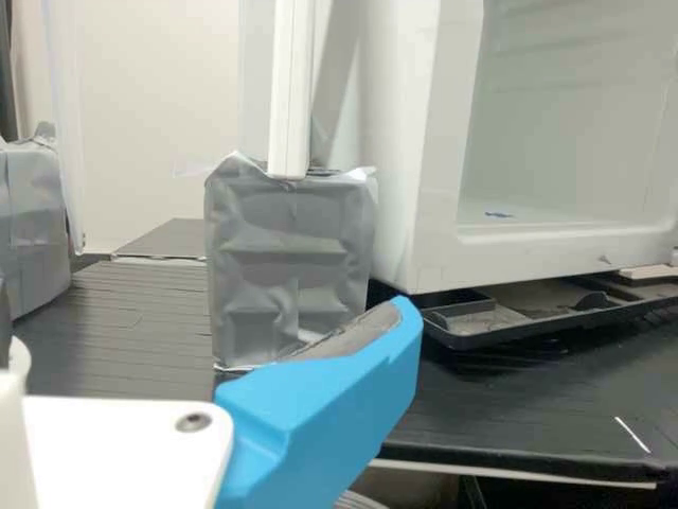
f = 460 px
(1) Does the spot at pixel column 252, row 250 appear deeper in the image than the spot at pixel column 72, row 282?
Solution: No
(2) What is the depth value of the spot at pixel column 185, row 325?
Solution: 326 millimeters
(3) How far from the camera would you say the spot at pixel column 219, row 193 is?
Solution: 244 millimeters
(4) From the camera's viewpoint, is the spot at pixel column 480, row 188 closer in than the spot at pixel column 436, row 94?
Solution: No
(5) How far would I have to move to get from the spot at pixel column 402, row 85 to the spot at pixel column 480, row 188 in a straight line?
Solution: 396 millimeters
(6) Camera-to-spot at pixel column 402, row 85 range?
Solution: 274 millimeters
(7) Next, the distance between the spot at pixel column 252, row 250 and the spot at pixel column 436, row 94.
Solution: 135 millimeters
